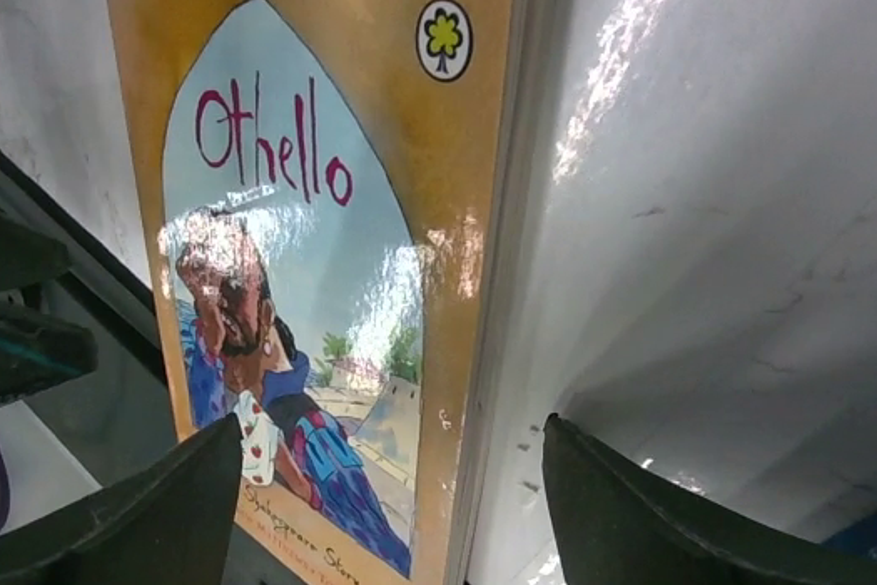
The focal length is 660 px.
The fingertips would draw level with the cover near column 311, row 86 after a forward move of 0.05 metres.
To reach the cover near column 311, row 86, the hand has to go left.
